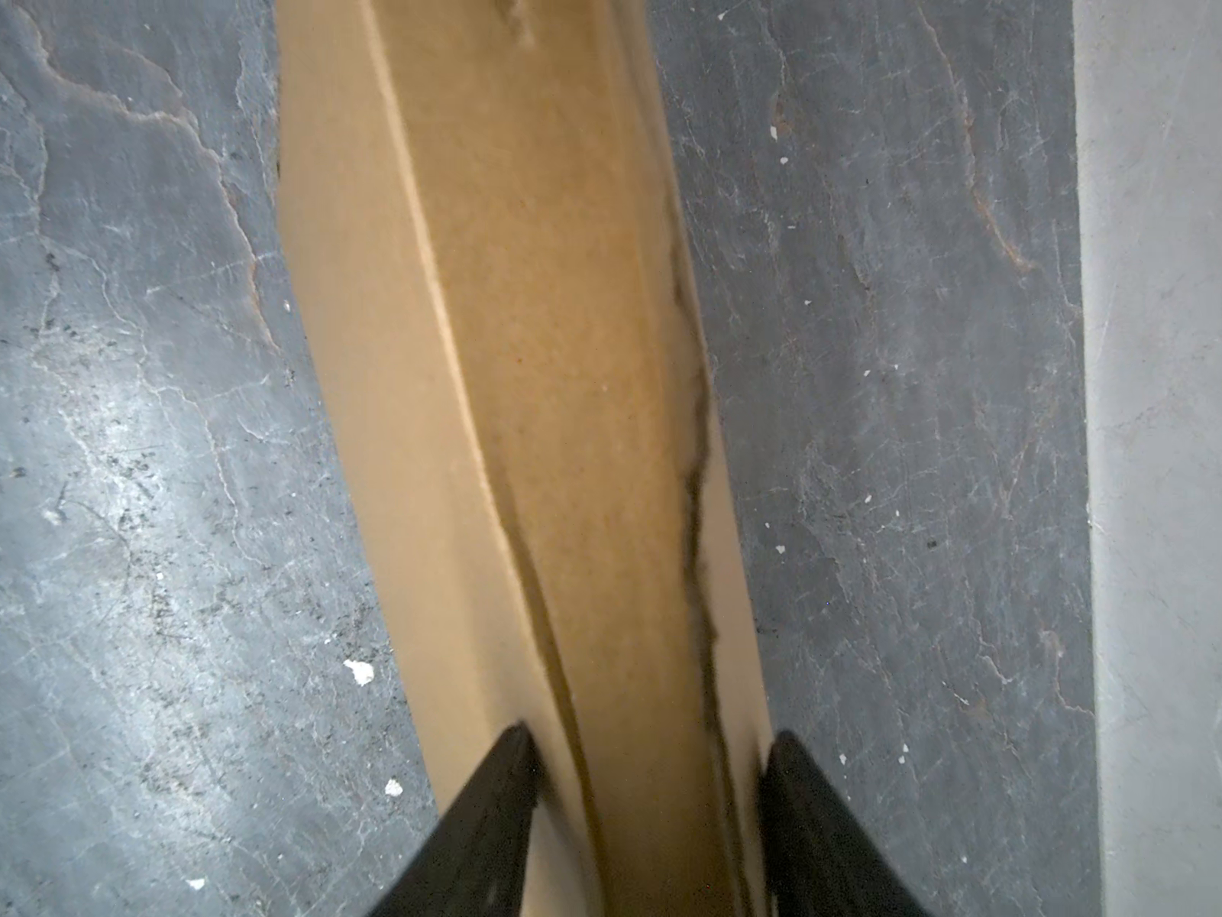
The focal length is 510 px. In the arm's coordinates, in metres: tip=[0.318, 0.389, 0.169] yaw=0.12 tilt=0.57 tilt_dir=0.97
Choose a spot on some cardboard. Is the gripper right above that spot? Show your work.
Cardboard: at (482, 231)
Going straight down, the gripper lands at: (643, 755)
Gap right in the image ≈ -0.029 m
Gap up in the image ≈ 0.078 m
Image right, in the arm's axes = (cos(yaw), sin(yaw)) = (cos(0.12), sin(0.12)) = (0.993, 0.120)
Image up, in the arm's axes = (-sin(yaw), cos(yaw)) = (-0.120, 0.993)
Move = gap right · image right + gap up · image up = -0.029 · (0.993, 0.120) + 0.078 · (-0.120, 0.993) = (-0.038, 0.074) m
Target = tip + move = (0.318, 0.389) + (-0.038, 0.074) = (0.280, 0.463) m
Length of the move = √((-0.038)² + 0.074²) = 0.083 m
Lined up (within 0.02 m)? 0.083 ≥ 0.02, so no
